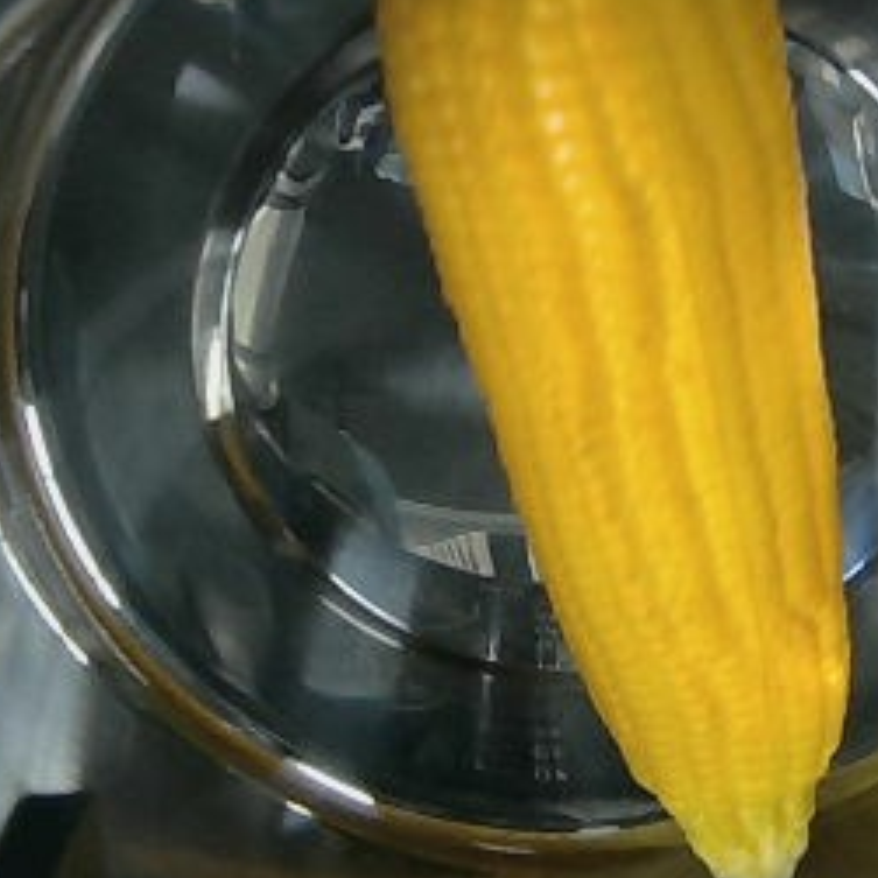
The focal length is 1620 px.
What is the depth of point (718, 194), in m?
0.208
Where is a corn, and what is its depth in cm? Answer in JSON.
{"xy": [578, 1], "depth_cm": 19.9}
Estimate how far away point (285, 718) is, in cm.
28.1
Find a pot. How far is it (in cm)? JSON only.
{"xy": [43, 445], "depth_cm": 25.1}
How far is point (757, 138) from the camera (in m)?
0.208
